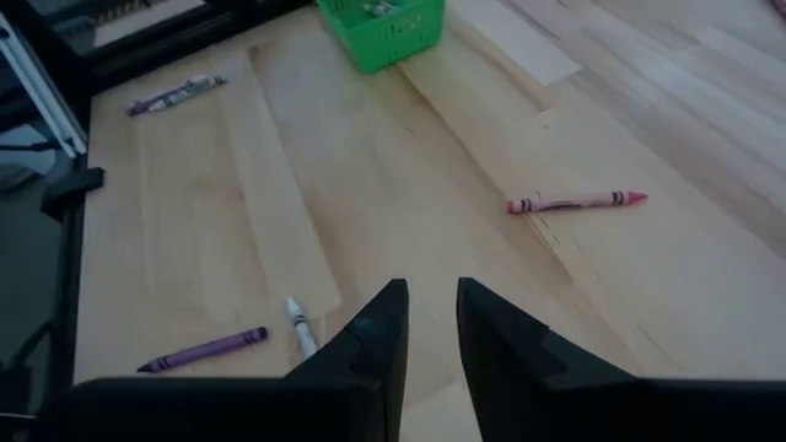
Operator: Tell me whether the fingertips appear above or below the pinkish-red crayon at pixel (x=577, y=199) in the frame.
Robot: below
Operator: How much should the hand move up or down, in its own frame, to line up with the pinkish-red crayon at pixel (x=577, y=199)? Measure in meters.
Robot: down 0.03 meters
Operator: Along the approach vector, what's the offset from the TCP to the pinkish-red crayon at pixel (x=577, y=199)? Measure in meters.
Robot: 0.17 meters
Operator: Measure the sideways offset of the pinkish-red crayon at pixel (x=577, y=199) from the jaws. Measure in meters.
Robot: right 0.12 meters
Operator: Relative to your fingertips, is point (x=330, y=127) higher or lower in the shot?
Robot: higher
